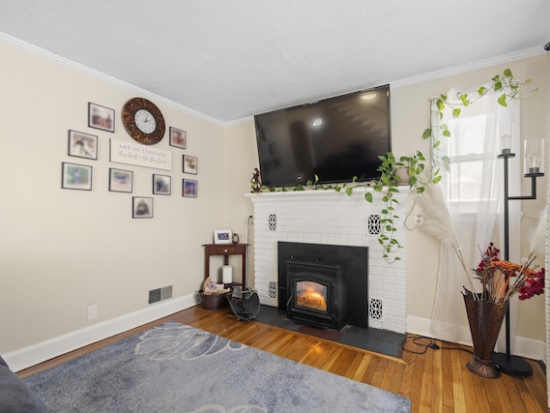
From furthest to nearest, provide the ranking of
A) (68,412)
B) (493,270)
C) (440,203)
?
(440,203)
(493,270)
(68,412)

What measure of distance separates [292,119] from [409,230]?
1.59m

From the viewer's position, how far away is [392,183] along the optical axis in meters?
2.46

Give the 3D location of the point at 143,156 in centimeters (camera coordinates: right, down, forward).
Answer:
(-132, -51, 274)

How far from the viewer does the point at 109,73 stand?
7.94ft

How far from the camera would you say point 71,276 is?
7.27ft

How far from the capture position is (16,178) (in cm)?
196

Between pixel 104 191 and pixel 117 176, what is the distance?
181 mm

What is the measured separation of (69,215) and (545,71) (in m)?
3.87

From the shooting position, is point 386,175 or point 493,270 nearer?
point 493,270

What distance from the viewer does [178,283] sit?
10.1ft

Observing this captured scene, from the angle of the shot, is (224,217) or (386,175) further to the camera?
(224,217)

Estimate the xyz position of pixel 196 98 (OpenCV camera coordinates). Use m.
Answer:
(-0.84, -1.16, 2.92)

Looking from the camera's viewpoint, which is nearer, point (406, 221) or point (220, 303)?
point (406, 221)

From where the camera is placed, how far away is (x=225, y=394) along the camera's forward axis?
1.69 meters

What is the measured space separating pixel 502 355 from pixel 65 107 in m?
3.92

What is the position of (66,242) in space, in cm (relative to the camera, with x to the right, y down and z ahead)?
(-169, 29, 219)

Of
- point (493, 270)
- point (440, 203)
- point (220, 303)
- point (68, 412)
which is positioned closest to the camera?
point (68, 412)

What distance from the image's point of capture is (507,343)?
1.97 metres

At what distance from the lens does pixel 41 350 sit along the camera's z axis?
6.69ft

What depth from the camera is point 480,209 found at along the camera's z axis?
7.24 ft

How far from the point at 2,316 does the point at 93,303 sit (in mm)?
575

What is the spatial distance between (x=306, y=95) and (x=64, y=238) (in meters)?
2.58
